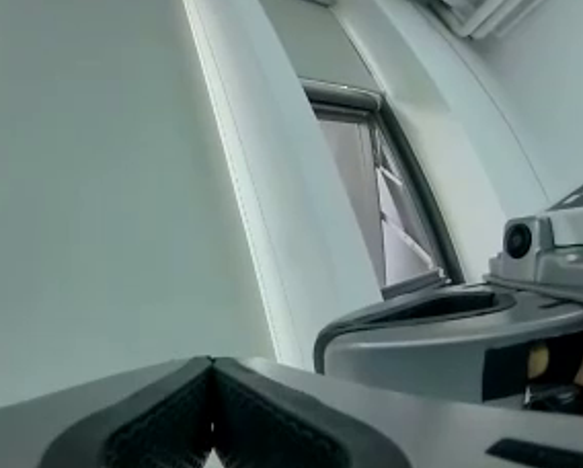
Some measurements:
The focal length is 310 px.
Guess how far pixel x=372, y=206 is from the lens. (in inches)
52.8 inches
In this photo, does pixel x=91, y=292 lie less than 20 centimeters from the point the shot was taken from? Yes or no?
no
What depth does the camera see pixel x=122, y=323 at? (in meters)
0.467 meters
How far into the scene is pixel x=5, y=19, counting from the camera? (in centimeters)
47.7 centimeters
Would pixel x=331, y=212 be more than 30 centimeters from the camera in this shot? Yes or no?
yes
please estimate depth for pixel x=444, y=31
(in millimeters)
1652 millimeters
